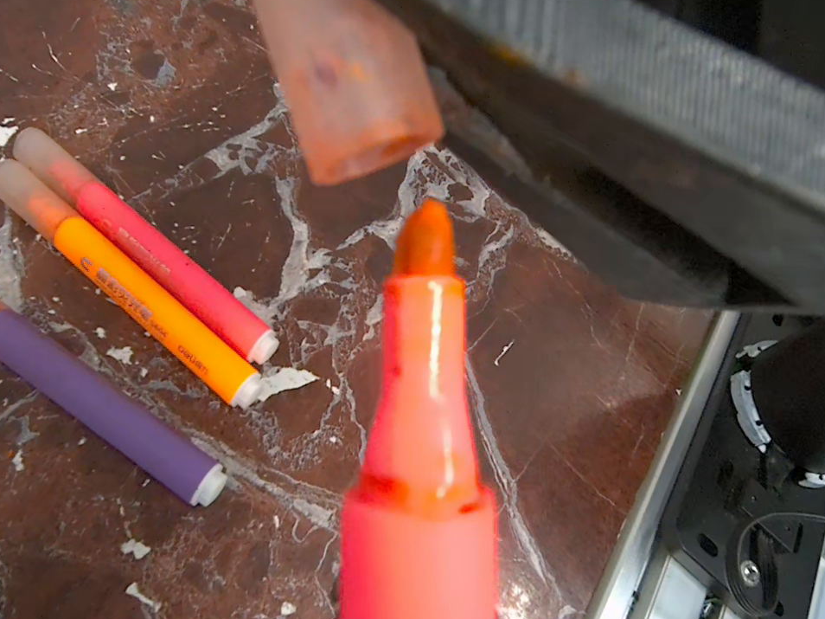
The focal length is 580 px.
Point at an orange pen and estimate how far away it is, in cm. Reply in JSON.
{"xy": [419, 510], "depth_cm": 5.1}
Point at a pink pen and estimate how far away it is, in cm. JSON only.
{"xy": [183, 279], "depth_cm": 23.4}
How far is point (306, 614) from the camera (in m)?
0.20
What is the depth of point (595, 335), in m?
0.30
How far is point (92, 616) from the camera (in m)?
0.19
